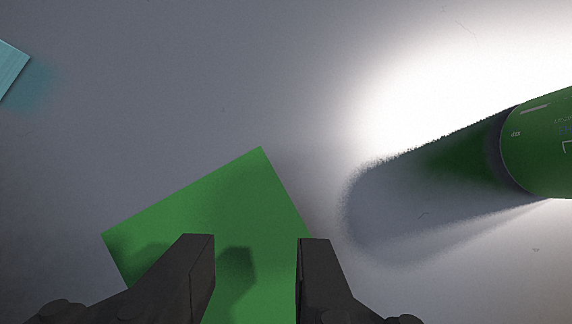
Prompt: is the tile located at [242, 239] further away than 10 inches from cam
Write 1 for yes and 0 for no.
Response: 0

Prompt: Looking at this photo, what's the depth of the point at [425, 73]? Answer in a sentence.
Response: The estimated depth of the point at [425, 73] from the camera is 5.8 inches.

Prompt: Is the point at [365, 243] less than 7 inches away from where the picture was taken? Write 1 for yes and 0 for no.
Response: 1

